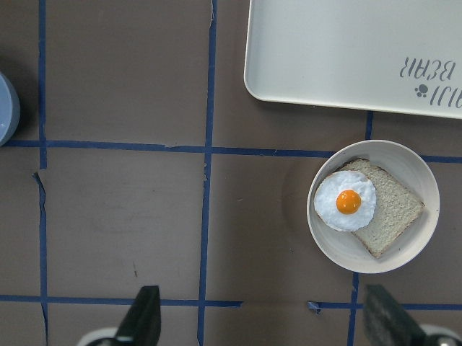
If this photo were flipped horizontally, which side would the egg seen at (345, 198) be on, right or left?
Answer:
left
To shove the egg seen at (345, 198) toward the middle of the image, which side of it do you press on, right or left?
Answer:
right
